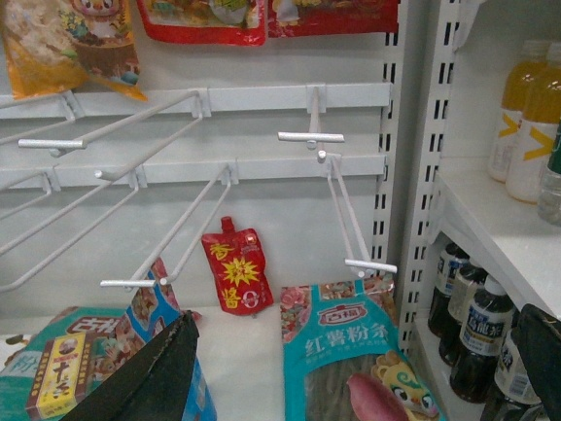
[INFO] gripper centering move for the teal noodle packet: Right by 2.0 in / down by 12.9 in
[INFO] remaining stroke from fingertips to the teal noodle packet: 10.3 in
